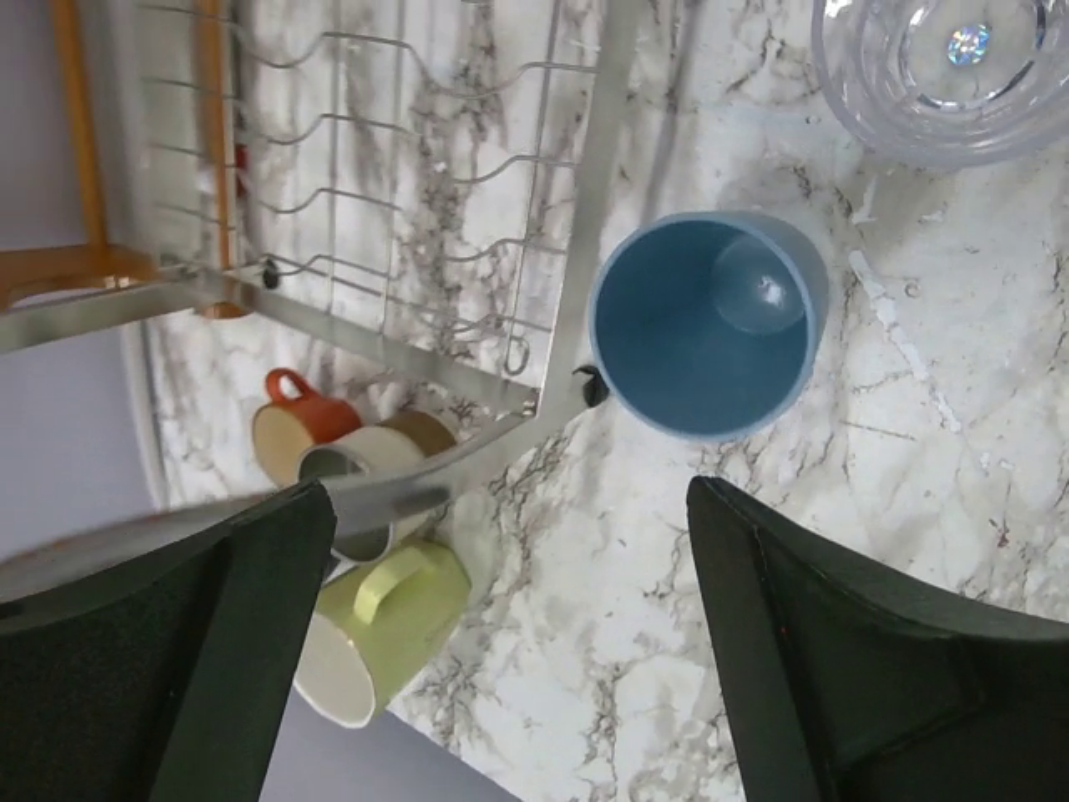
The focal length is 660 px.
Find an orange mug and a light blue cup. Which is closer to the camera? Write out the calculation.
Orange mug: pixel (309, 418), depth: about 42.4 cm
Light blue cup: pixel (710, 299), depth: about 31.4 cm
Depths: 31.4 < 42.4
Closer: light blue cup
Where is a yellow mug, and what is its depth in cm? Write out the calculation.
Position in the image: (388, 614)
Endpoints: (303, 697), (450, 551)
Apparent span = sqrt((450 - 303)^2 + (697 - 551)^2) = 207 px
Physical span: about 12.9 cm
Distance from the camera = focal length * physical span / apparent span = 660 * 12.9 / 207 = 41.1 cm
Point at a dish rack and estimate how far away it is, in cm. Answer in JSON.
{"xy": [191, 249], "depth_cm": 42.7}
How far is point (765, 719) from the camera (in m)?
0.102
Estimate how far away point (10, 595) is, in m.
0.177
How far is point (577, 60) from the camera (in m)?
0.314
